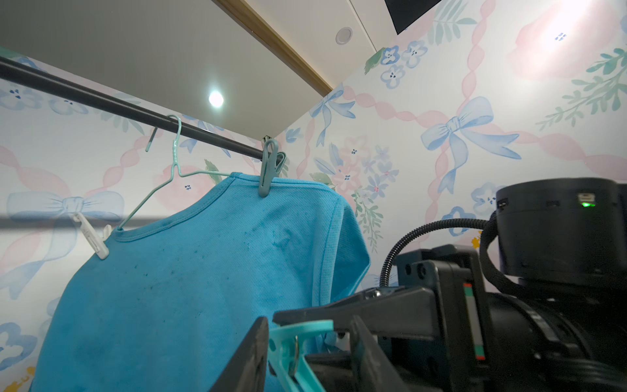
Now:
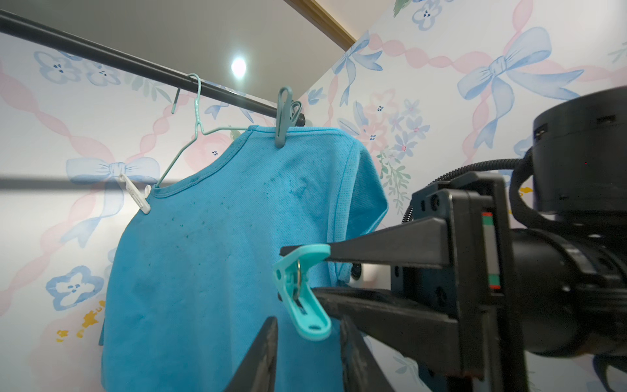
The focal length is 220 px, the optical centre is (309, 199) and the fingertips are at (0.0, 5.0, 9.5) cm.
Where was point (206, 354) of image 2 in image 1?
out of view
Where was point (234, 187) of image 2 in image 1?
[211, 235]
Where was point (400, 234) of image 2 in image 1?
[393, 304]
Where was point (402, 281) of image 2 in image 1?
[391, 345]
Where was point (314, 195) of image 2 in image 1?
[298, 248]
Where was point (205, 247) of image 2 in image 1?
[173, 302]
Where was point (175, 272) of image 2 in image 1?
[132, 330]
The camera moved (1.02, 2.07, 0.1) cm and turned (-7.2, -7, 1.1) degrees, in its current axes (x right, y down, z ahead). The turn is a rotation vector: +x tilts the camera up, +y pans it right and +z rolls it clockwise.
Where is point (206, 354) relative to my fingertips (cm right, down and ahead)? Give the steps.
Match in image 1: out of view, so can't triangulate
Estimated depth ~ 25.6 cm
Right of the camera ~ -11.9 cm
Down from the camera ~ 16.9 cm
Offset = (right, down, depth) - fingertips = (-11.9, 16.9, 25.6) - (0.0, 5.0, 9.5) = (-11.9, 11.9, 16.1) cm
Between the fingers? no
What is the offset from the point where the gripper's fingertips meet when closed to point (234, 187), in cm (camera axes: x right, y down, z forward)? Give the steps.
Match in image 1: (211, 235)
Lens distortion: small, but non-square pixels can throw off triangulation
Estimated depth ~ 26.6 cm
Right of the camera ~ -9.0 cm
Down from the camera ~ -1.3 cm
Offset = (right, down, depth) - fingertips = (-9.0, -1.3, 26.6) - (0.0, 5.0, 9.5) = (-9.0, -6.3, 17.1) cm
Between the fingers? no
